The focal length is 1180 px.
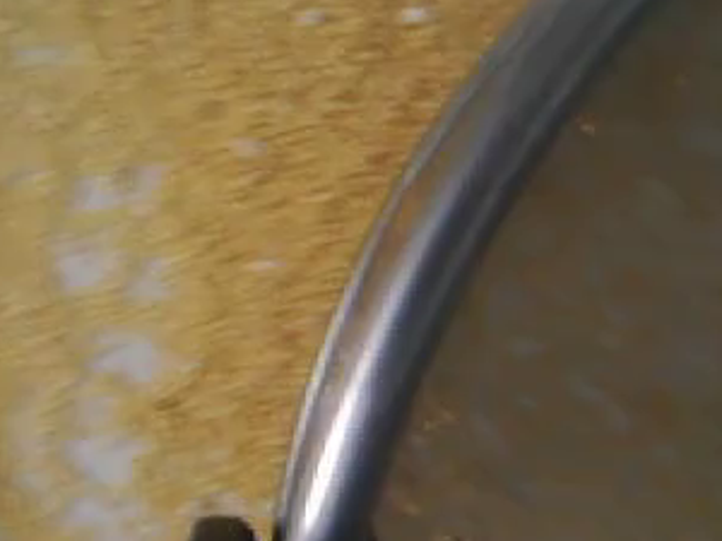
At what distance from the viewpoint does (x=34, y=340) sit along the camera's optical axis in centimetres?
17.2

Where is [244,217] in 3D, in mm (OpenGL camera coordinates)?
(-17, 8, -173)

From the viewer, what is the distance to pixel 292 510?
0.098 m

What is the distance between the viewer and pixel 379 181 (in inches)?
6.87

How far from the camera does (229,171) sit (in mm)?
172

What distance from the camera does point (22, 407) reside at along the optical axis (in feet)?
0.570

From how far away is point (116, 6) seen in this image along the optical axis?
0.167 meters

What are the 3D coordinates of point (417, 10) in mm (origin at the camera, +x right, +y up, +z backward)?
(8, 37, -172)

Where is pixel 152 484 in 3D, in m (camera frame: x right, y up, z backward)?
(-0.032, -0.033, -0.178)

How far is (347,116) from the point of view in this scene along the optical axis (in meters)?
0.173

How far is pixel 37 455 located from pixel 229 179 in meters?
0.051

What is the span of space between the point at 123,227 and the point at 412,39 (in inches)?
1.96

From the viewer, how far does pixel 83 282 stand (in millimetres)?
172

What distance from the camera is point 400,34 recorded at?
0.564 ft

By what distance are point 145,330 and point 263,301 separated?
18 mm
